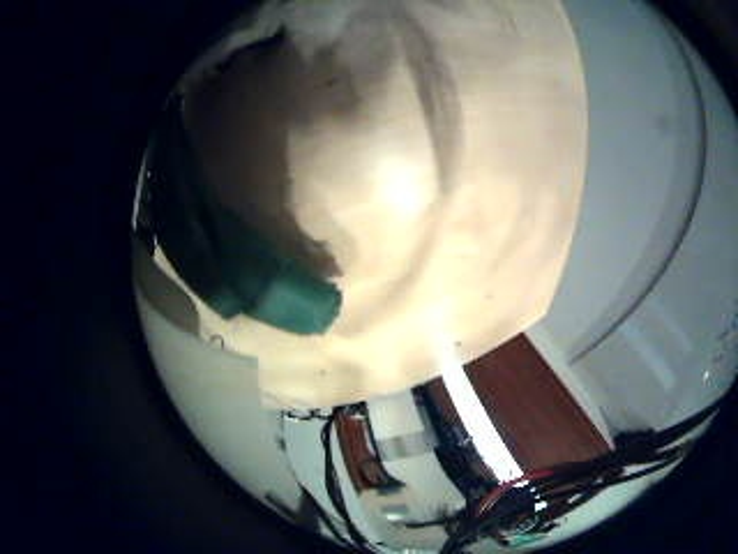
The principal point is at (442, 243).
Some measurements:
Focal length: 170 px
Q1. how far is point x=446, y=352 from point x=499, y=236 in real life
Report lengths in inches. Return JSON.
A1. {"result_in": 6.4}

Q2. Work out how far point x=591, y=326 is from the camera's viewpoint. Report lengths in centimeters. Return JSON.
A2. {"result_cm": 65.9}

